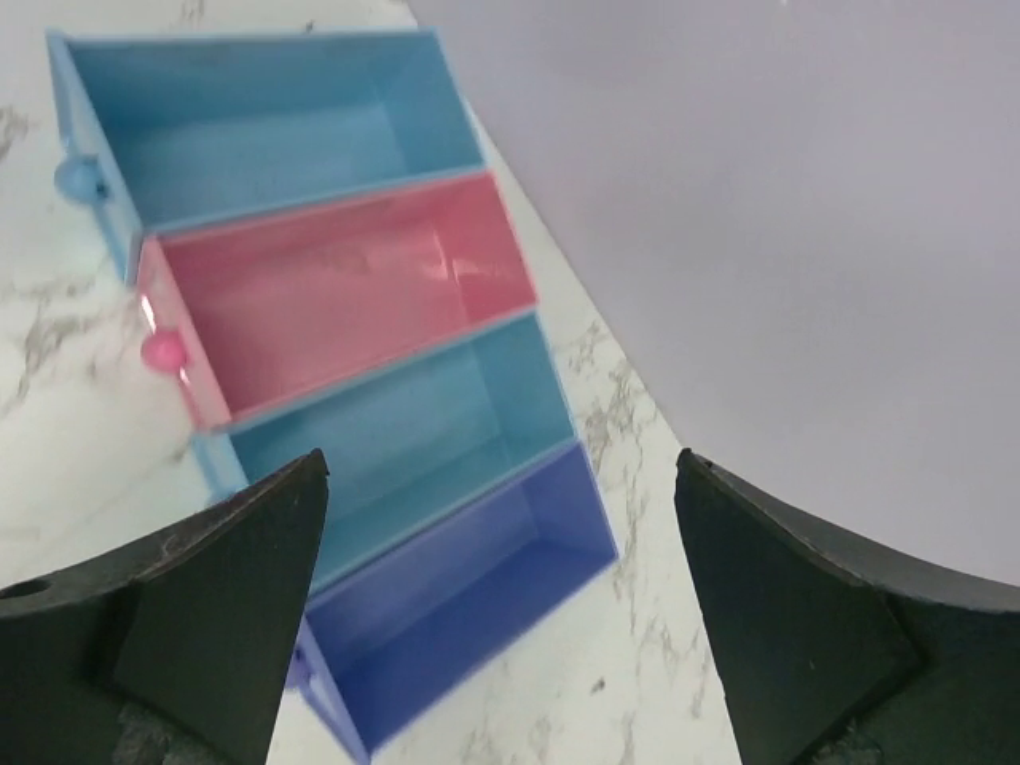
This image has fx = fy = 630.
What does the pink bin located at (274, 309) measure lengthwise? 18.5 cm
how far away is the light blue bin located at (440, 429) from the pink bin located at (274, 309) 11.4 cm
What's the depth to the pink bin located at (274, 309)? 32.2 cm
